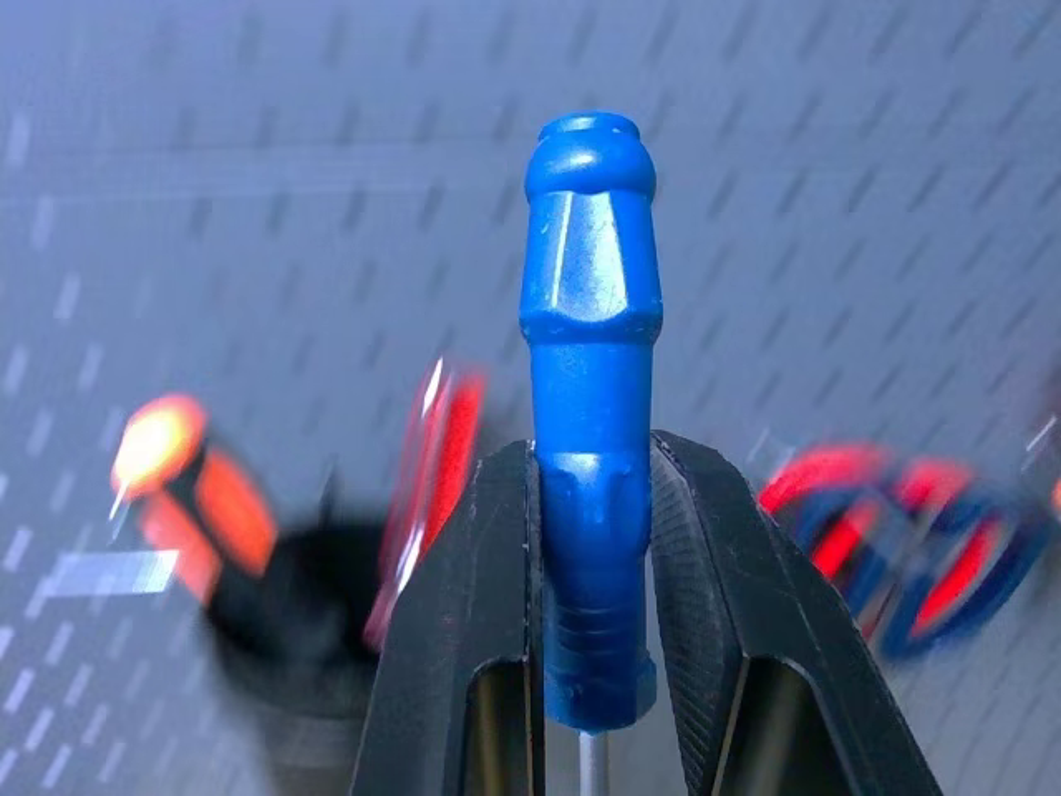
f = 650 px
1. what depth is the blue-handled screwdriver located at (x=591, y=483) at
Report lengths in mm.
90
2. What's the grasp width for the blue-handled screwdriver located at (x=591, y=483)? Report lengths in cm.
1.6
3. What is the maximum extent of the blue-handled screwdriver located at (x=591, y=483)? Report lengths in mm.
94
